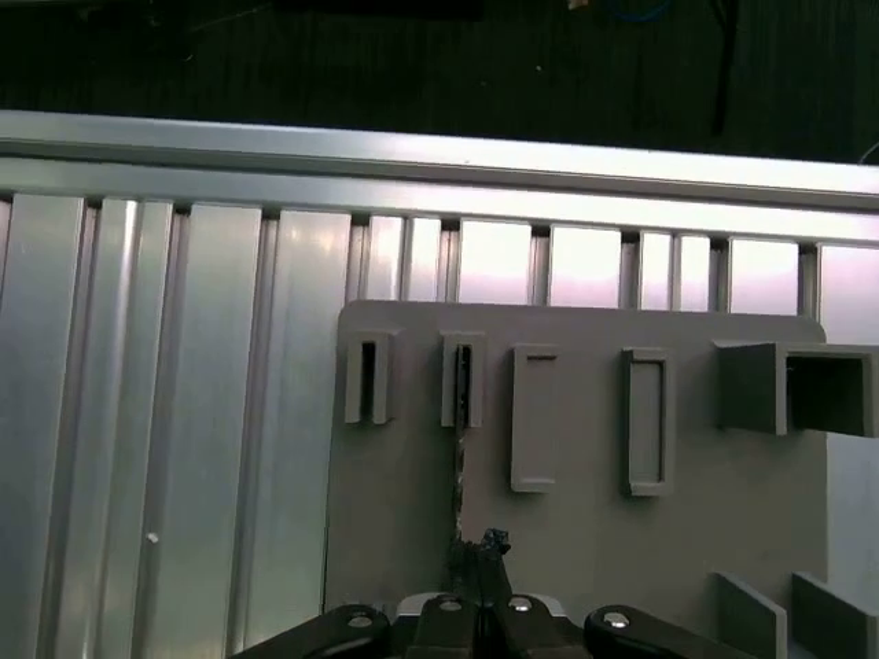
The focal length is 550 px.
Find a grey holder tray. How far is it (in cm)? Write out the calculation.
Pixel: (646, 452)
Edges: (331, 469), (825, 489)
Apparent size = sqrt((825 - 331)**2 + (489 - 469)**2) = 494 px
Real size ~ 20.7 cm
Distance from the camera = focal length * real size / apparent size = 550 * 20.7 / 494 = 23.0 cm
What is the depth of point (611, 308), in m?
0.23
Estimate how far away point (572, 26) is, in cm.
107.5
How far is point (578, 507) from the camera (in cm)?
22.5
